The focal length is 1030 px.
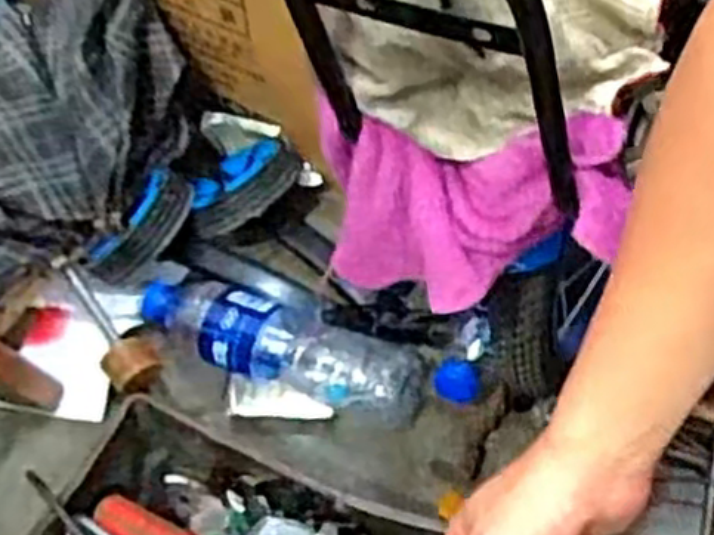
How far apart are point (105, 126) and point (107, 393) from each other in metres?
0.216

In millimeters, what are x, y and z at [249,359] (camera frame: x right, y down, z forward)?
(-78, 72, 834)

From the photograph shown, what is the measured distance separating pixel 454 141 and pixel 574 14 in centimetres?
9.1

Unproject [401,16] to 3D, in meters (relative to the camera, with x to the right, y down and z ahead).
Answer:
(0.022, -0.110, 0.469)

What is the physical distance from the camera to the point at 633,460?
1.546 ft

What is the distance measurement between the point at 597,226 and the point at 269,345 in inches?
15.31

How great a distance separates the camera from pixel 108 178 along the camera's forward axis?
910 mm

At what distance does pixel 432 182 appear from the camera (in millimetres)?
567

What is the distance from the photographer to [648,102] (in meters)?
0.538

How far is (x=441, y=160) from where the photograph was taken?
22.25 inches

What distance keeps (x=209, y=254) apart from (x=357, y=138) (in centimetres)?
38.2

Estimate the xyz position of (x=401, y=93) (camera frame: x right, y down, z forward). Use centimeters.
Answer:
(2.6, -8.9, 54.7)

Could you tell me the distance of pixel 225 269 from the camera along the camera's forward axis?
36.69 inches

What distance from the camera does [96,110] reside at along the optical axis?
873 millimetres

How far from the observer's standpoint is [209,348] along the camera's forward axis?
850 millimetres

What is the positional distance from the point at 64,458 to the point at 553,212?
0.506 meters

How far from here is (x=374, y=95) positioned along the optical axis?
1.791 feet
